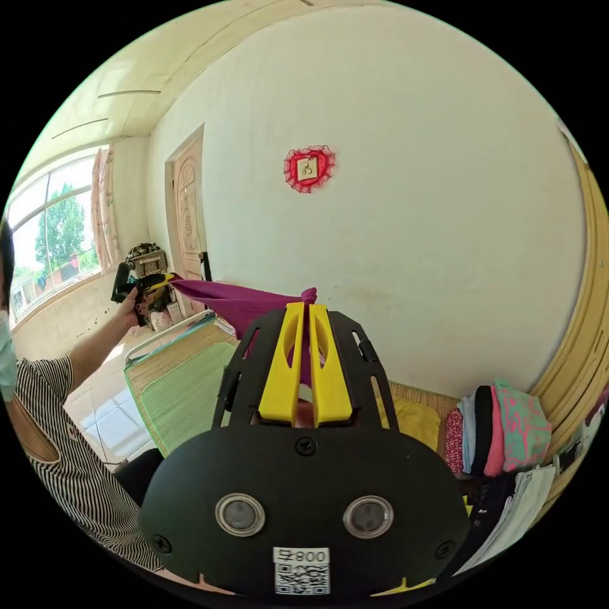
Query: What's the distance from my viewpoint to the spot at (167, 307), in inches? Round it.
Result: 78
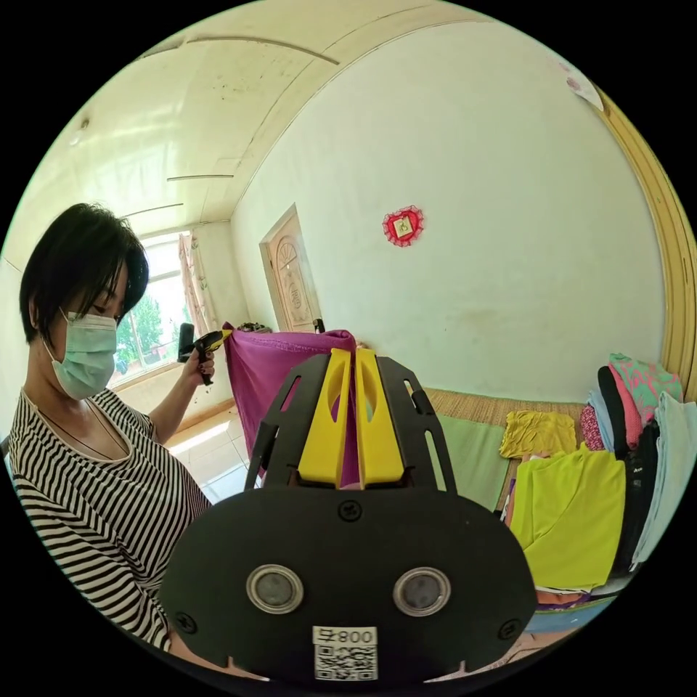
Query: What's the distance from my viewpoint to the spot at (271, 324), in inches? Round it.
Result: 104
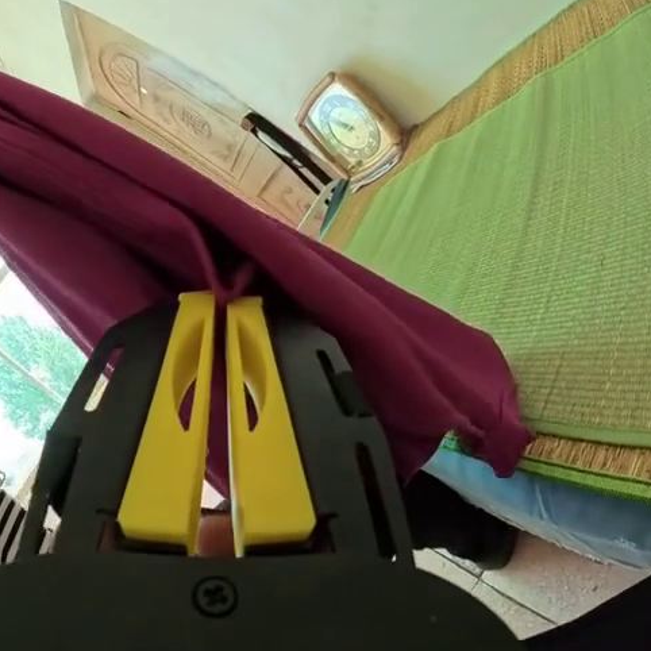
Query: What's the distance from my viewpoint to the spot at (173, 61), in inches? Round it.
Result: 55
